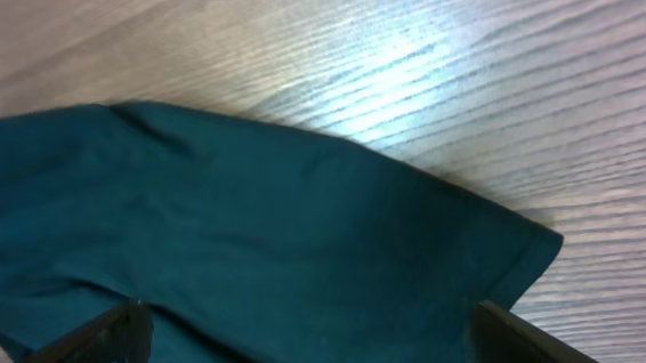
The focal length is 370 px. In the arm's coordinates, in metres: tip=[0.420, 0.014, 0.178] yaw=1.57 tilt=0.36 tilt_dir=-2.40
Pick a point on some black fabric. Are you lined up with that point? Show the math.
Black fabric: pixel (312, 259)
Where the gripper would land: (371, 192)
Offset right in the picture ≈ -0.046 m
Offset up in the picture ≈ -0.056 m
Picture right, in the arm's axes = (cos(yaw), sin(yaw)) = (cos(1.57), sin(1.57)) = (0.001, 1.000)
Picture up, in the arm's axes = (-sin(yaw), cos(yaw)) = (-1.000, 0.001)
Move = offset right × picture right + offset up × picture up = -0.046 × (0.001, 1.000) + (-0.056) × (-1.000, 0.001) = (0.056, -0.046) m
Target = tip + move = (0.420, 0.014) + (0.056, -0.046) = (0.476, -0.032) m
Length of the move = √(0.056² + (-0.046)²) = 0.072 m
Lined up (within 0.02 m)? 0.072 ≥ 0.02, so no
